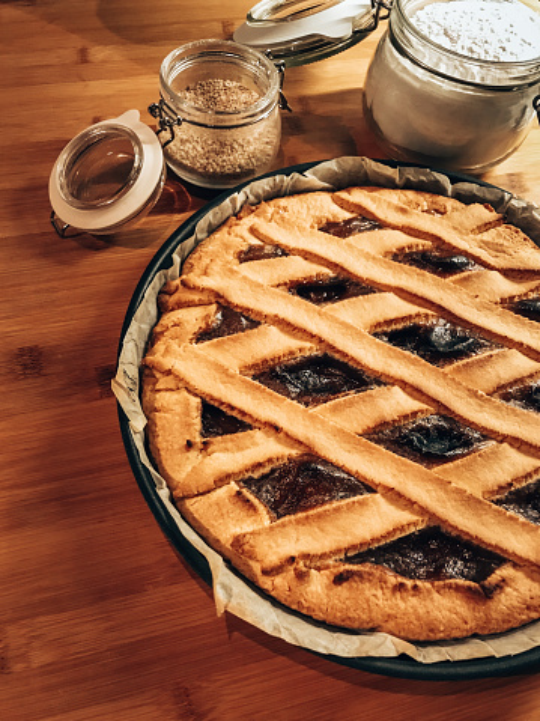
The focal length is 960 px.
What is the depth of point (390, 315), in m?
0.526
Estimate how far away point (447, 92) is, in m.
0.554
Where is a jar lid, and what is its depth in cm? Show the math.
Position in the image: (107, 175)
Edges: (56, 229), (151, 130)
Size in pixels = sqrt((151 - 56)^2 + (229 - 130)^2) = 137 px
Real size ≈ 8.1 cm
Depth = focal length * real size / size in pixels = 960 * 8.1 / 137 = 56.8 cm
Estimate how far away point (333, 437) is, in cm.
48.3
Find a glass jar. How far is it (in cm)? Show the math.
Position in the image: (218, 113)
Edges: (212, 39), (224, 187)
Size in pixels = sqrt((224 - 212)^2 + (187 - 39)^2) = 148 px
Real size ≈ 9.0 cm
Depth = focal length * real size / size in pixels = 960 * 9.0 / 148 = 58.4 cm
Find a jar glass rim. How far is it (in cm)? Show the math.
Position in the image: (218, 56)
Edges: (160, 69), (279, 92)
Size in pixels = sqrt((279 - 160)^2 + (92 - 69)^2) = 121 px
Real size ≈ 7.4 cm
Depth = focal length * real size / size in pixels = 960 * 7.4 / 121 = 58.7 cm
